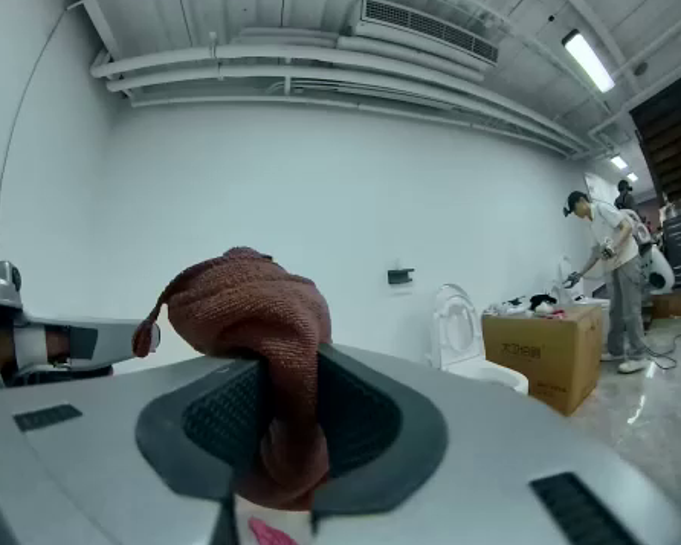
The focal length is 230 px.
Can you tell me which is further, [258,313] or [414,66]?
[414,66]

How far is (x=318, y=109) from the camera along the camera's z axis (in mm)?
1635

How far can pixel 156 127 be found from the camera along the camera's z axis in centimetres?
122.6

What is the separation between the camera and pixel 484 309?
6.273 feet

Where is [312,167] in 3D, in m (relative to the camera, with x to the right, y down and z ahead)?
(-0.196, -0.779, 1.572)

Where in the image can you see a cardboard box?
(547, 364)

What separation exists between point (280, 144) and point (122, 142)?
1327 millimetres

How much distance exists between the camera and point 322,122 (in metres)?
1.634

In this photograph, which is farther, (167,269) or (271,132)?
(271,132)

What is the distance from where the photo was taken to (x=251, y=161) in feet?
4.740

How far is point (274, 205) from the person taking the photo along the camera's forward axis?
147.2 cm

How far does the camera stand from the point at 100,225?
3.518 feet

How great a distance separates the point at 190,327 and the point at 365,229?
1617 mm

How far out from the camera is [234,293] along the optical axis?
8.9cm

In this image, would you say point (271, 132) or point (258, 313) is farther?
point (271, 132)

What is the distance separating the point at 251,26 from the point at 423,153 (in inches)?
70.59

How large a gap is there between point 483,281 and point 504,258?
1.288 feet

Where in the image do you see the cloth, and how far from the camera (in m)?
[249, 309], 0.089 m

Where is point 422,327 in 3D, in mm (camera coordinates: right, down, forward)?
(609, 415, 1724)
